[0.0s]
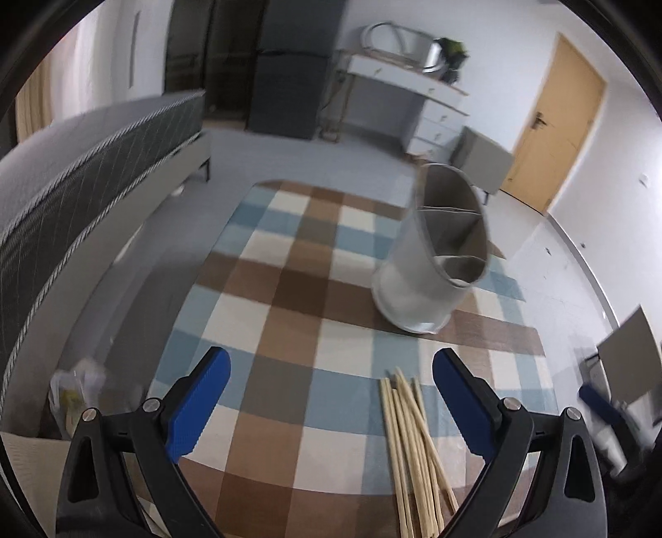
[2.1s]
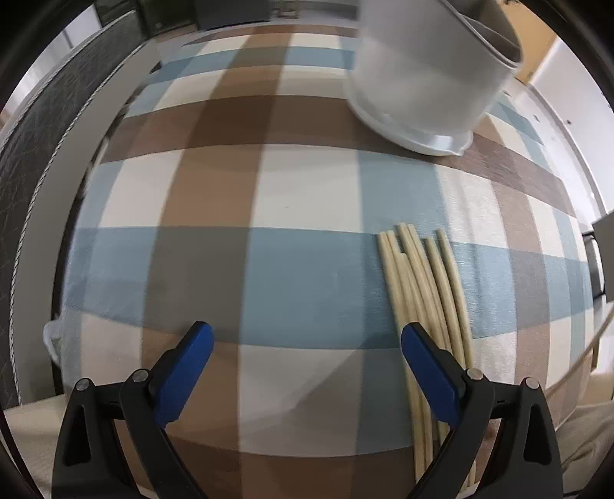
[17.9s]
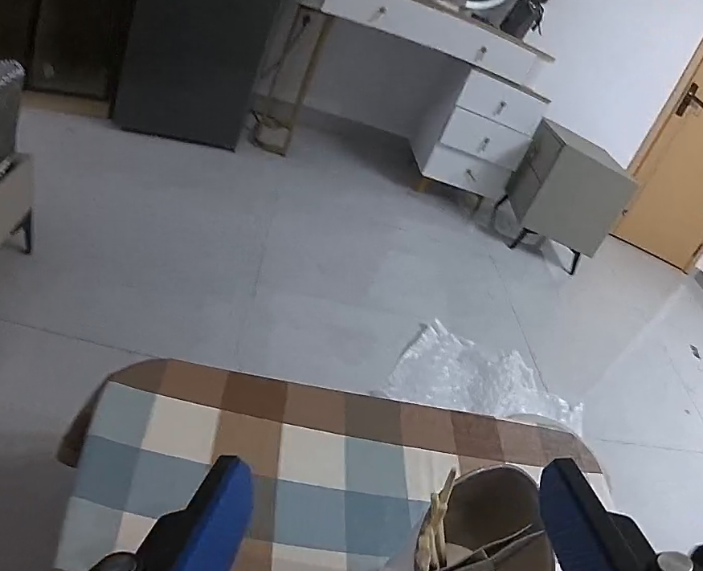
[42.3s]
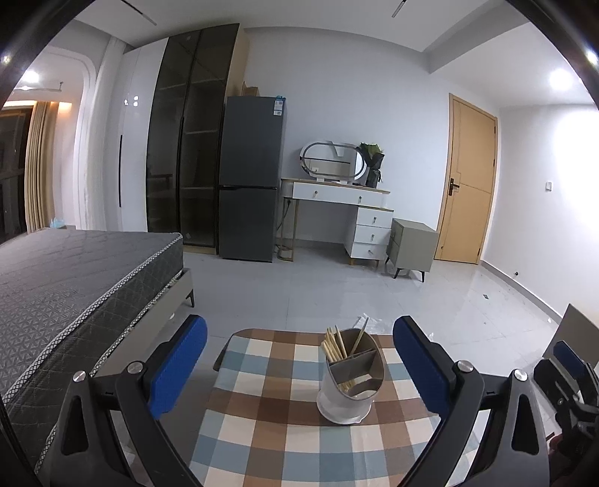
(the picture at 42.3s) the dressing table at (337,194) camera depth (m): 1.838
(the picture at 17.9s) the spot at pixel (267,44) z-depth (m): 1.472
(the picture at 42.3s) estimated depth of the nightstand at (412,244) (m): 1.779
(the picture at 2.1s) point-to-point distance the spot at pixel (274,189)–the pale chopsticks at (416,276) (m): 0.097
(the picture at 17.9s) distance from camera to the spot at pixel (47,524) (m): 0.573
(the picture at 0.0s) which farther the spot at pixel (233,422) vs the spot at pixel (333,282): spot at pixel (333,282)
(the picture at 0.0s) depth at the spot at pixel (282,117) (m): 1.462
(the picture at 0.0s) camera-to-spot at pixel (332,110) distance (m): 1.772
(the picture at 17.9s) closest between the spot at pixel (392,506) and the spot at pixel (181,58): spot at pixel (392,506)
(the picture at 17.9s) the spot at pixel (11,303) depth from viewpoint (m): 0.864
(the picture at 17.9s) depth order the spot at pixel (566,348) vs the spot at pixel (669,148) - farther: spot at pixel (669,148)
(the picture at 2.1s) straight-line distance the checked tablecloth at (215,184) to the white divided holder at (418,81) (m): 0.137
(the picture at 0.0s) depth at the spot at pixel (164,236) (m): 0.766
